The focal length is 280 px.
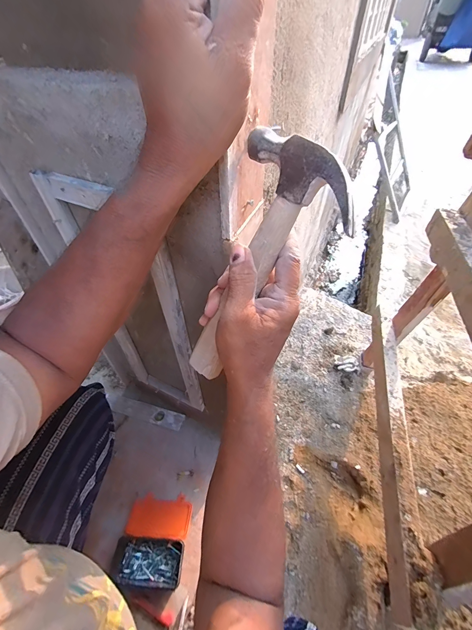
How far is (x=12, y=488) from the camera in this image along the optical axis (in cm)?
41.6

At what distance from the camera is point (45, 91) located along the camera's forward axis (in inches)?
11.68

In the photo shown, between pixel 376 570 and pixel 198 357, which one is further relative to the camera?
pixel 376 570

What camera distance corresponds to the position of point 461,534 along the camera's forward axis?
0.41 meters

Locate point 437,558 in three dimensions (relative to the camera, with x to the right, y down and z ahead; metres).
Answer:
(0.311, 0.377, 0.439)

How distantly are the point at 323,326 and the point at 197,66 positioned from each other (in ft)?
3.50

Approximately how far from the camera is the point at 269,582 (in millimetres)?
281

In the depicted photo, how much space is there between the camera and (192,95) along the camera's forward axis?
175 millimetres

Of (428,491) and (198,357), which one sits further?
(428,491)

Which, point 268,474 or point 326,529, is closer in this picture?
point 268,474

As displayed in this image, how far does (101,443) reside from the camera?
521 millimetres

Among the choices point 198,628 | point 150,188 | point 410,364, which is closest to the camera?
point 150,188

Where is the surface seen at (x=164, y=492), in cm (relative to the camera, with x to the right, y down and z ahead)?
(-18.4, 45.6, 72.9)

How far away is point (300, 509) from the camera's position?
702 mm

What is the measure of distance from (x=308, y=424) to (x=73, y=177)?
2.792 ft

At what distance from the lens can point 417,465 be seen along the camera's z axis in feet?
2.32

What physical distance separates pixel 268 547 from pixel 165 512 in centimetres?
51.2

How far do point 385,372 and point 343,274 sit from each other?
4.964 ft

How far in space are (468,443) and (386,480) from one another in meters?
0.31

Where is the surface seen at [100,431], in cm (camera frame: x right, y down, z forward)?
(-25.0, 21.4, 52.4)

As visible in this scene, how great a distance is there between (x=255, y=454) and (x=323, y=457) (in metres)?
0.63

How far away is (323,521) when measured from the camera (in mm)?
662

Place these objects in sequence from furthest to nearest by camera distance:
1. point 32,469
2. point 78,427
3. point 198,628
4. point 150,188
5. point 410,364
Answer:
1. point 410,364
2. point 78,427
3. point 32,469
4. point 198,628
5. point 150,188
